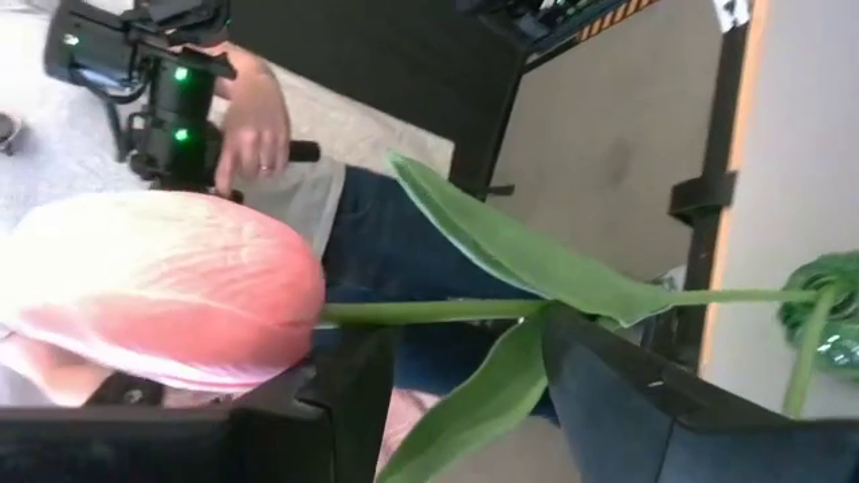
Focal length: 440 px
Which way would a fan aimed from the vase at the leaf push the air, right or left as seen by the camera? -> left
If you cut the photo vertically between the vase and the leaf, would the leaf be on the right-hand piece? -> no
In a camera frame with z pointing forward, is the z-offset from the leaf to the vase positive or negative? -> positive
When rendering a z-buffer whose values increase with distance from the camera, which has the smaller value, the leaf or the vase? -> the leaf
